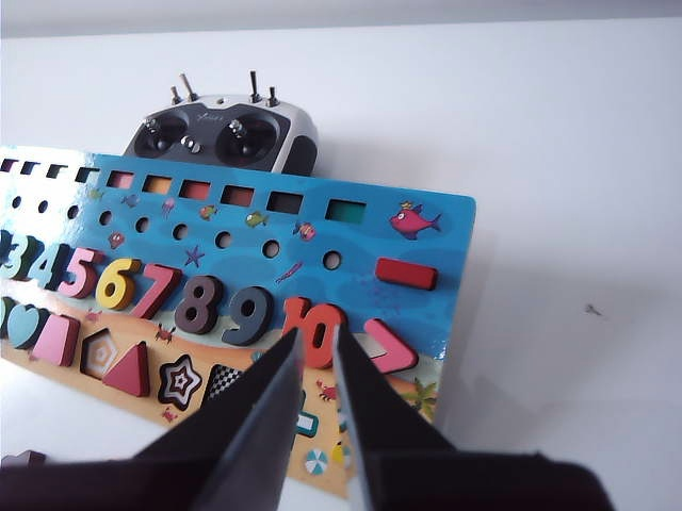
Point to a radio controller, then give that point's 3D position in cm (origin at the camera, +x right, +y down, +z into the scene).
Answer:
(223, 133), at (-9.7, -9.4, 38.0)

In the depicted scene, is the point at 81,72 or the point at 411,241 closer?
the point at 411,241

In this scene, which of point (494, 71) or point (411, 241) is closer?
point (411, 241)

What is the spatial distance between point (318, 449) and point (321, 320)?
0.236ft

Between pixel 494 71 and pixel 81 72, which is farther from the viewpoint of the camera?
pixel 81 72

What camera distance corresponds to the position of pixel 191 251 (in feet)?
1.12

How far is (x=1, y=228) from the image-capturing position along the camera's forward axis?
40.9 cm

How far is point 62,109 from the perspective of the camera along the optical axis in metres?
0.57

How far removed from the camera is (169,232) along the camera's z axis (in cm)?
35.4

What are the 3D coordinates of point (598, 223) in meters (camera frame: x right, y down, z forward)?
(0.165, -0.020, 0.320)

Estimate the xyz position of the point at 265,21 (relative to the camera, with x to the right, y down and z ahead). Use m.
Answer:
(-0.093, -0.267, 0.560)

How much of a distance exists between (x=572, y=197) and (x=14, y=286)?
43.1 centimetres

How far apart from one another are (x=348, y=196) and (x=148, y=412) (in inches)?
7.57

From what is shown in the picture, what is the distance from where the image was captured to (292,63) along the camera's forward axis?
1.668 feet

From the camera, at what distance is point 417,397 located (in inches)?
10.10

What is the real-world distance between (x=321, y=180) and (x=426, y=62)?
0.21m

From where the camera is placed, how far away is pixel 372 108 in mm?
440

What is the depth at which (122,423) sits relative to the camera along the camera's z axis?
1.081ft
